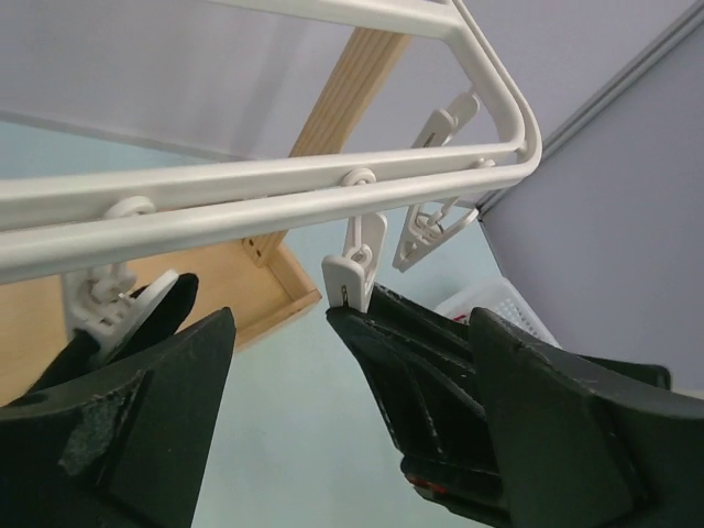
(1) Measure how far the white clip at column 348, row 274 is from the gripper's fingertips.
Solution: 25 millimetres away.
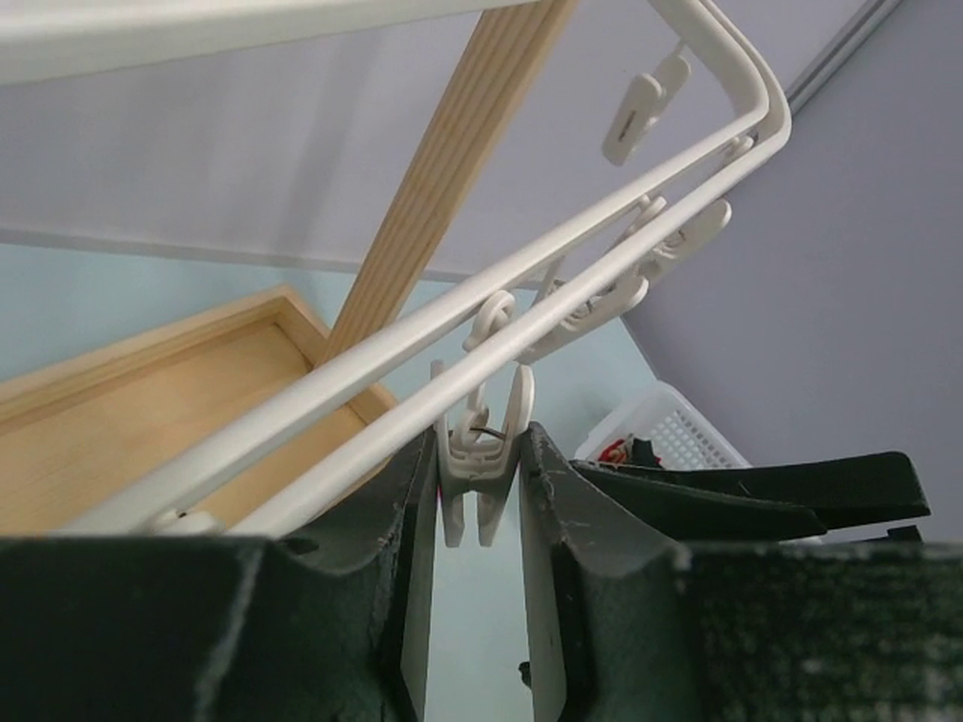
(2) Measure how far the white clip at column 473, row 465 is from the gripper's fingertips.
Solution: 8 millimetres away.
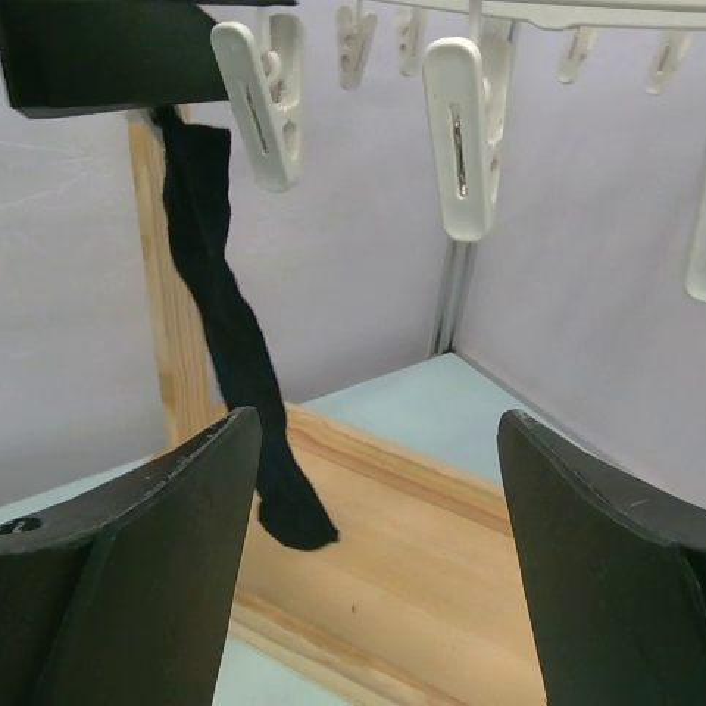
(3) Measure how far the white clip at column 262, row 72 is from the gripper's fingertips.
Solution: 117 millimetres away.
